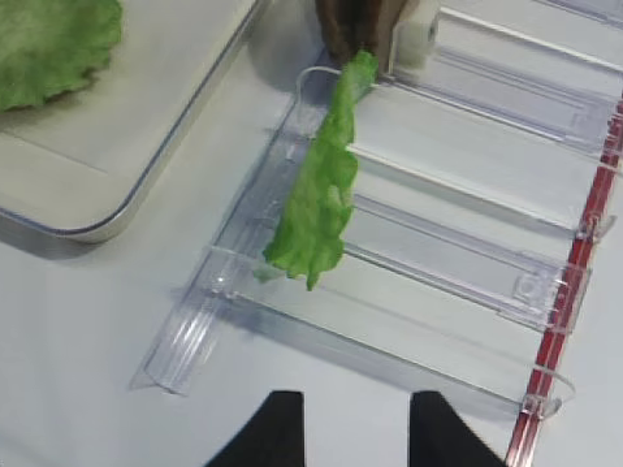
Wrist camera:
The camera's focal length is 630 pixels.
For the fingers to line up with the red strip @ (591,234), the hand should shift 12.8 cm to the right.
The approach depth from the fingertips to the red strip @ (591,234) is about 23.1 cm.
